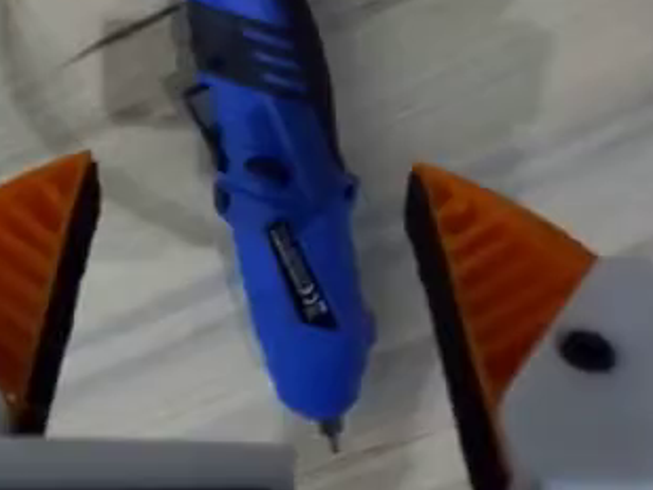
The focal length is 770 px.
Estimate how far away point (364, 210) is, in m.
0.330
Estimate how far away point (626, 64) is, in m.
0.316
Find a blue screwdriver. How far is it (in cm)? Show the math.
Pixel: (260, 98)
Edge pixels: (216, 201), (345, 168)
Apparent size = √((345 − 216)² + (201 − 168)²) = 133 px
True size ≈ 5.1 cm
Depth = focal length × true size / apparent size = 770 × 5.1 / 133 = 29.5 cm
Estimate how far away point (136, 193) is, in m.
0.324
